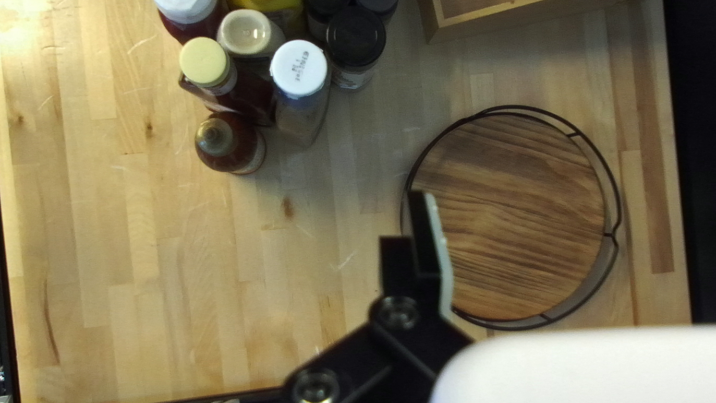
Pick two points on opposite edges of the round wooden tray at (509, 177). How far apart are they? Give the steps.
Real size ≈ 22.9 cm
Edge pixels: (480, 116), (550, 309)
Size in the image = √((550 - 480)² + (309 - 116)²) = 205 px
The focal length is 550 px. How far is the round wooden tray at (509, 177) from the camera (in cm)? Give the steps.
Depth = focal length × real size / size in the image = 550 × 22.9 / 205 = 61.4 cm
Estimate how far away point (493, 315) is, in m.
0.606
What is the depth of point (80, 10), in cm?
59.5
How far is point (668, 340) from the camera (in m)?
0.079
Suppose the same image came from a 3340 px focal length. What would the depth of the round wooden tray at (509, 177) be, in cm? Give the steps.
Depth = focal length × real size / size in the image = 3340 × 22.9 / 205 = 373.1 cm
